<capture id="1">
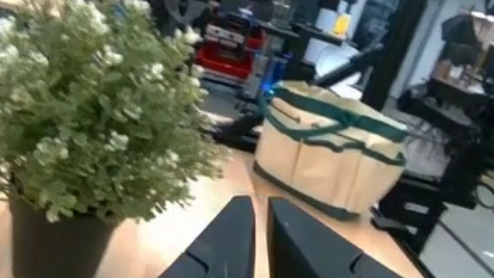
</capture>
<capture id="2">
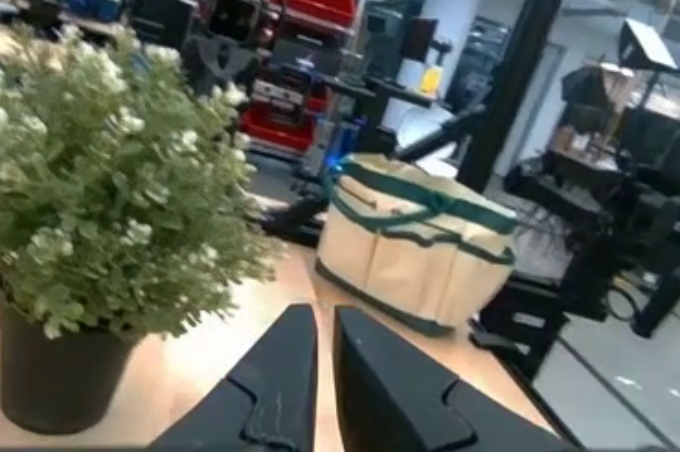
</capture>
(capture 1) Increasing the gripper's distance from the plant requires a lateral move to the right.
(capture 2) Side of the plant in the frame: left.
